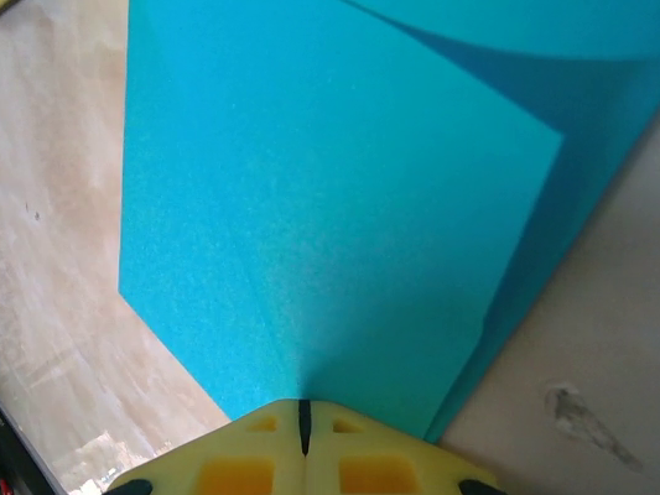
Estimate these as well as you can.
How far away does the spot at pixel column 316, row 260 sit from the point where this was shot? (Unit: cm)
The depth is 8.1 cm.
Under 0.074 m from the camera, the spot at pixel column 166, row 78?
No
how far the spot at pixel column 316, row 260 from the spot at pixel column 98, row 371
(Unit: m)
Estimated: 0.130 m.
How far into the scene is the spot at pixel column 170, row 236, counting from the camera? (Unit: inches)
4.4 in, roughly.
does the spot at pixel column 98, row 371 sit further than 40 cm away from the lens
No
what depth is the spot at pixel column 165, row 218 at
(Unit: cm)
Looks like 11.0 cm.
